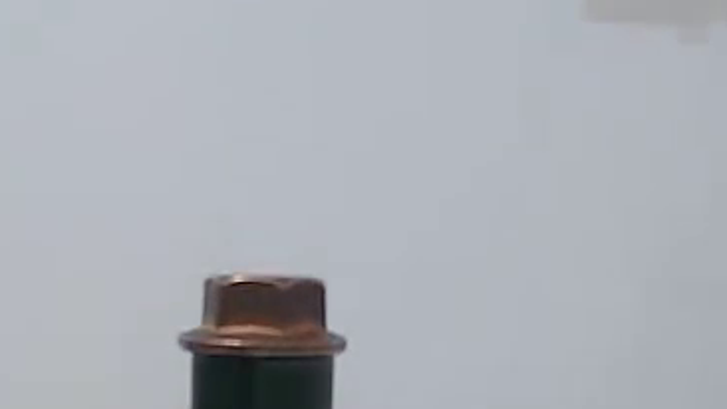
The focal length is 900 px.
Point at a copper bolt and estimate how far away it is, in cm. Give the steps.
Location: (263, 316)
Endpoints: (263, 276), (263, 356)
Span in the image = 356 - 276 = 80 px
True span: about 1.0 cm
Depth = focal length * true span / span in the image = 900 * 1.0 / 80 = 11.2 cm
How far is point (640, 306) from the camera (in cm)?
38.2
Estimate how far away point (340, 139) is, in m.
0.41
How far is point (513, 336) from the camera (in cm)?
39.5
